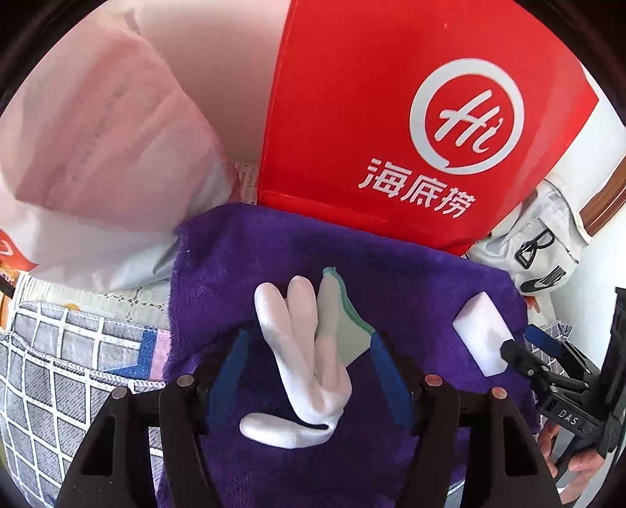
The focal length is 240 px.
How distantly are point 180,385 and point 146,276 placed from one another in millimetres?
98

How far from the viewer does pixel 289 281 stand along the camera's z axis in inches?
6.61

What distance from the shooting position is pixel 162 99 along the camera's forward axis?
0.076 metres

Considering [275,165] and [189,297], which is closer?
[189,297]

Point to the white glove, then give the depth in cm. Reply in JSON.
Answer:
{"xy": [301, 352], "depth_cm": 11.9}

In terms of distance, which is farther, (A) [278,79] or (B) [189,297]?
(B) [189,297]

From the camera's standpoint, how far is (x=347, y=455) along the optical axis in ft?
0.426

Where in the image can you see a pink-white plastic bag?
(98, 149)

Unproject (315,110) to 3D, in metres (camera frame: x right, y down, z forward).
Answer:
(0.003, -0.086, 0.108)

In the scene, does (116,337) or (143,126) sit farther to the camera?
(116,337)

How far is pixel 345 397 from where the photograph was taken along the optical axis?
0.111 m

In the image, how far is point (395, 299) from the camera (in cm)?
20.3

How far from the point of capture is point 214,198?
152mm

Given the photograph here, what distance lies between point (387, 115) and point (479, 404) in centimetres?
14.2

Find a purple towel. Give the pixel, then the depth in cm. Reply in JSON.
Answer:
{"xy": [243, 250], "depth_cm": 15.7}

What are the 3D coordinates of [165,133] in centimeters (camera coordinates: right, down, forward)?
(-7.0, -6.8, 8.8)

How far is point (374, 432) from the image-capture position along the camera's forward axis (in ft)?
0.475

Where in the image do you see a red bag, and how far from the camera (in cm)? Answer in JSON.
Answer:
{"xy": [352, 117], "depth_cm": 11.0}

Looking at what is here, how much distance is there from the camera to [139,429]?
53 millimetres

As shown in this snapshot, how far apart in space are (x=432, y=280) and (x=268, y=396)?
0.595ft

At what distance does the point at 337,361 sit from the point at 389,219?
0.116m
